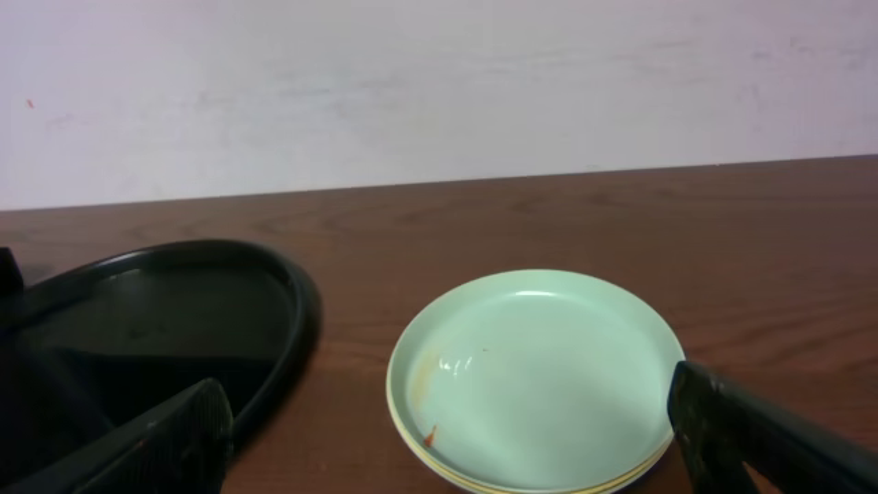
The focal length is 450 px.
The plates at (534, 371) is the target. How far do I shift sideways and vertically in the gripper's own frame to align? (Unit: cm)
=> Right 6.7 cm, down 13.4 cm
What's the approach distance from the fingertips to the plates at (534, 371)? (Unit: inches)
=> 6.7 in
